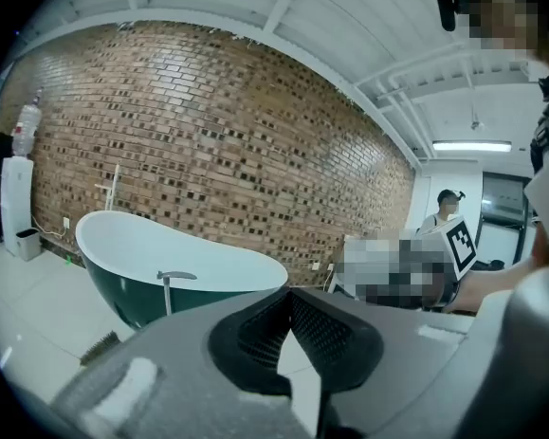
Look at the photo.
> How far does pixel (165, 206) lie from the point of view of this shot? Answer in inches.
37.8 inches.
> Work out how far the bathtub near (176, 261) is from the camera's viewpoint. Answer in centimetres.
97.5 centimetres.
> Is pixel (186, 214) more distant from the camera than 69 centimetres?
Yes.
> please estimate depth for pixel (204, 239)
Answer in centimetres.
110.5 centimetres.
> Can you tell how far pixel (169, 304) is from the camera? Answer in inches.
15.2 inches.
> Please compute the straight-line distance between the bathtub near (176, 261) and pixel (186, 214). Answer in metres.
0.361 metres.
